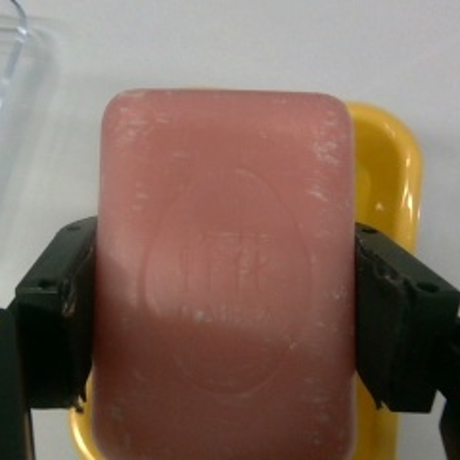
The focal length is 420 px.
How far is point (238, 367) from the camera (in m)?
0.07
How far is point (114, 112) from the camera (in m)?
0.08
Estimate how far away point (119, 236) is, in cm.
7.3
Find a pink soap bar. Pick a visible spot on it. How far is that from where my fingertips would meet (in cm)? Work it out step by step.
Where the fingertips would meet: pixel (206, 254), depth ~ 11.2 cm
Pink soap bar: pixel (223, 367), depth ~ 7.0 cm
Forward = object depth - fingertip depth = 7.0 - 11.2 = -4.2 cm
Right of the fingertips ~ -0.1 cm
Down from the fingertips ~ 1.6 cm
Distance = sqrt(forward**2 + right**2 + down**2) = sqrt((-4.2)**2 + (-0.1)**2 + 1.6**2) = 4.5 cm
